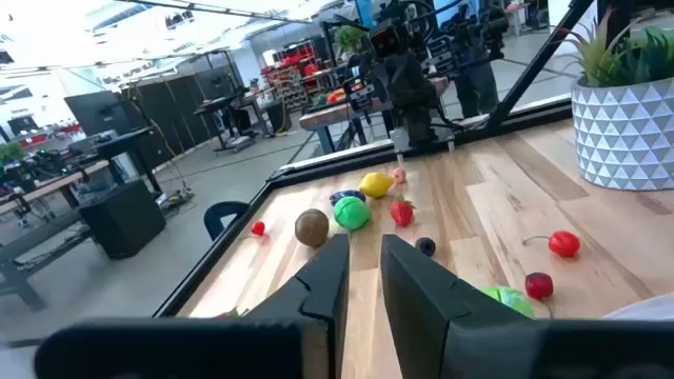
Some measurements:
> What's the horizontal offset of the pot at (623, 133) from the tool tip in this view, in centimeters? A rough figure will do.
30cm right, more or less.
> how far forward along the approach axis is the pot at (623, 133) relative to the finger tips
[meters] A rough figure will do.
0.27m ahead.
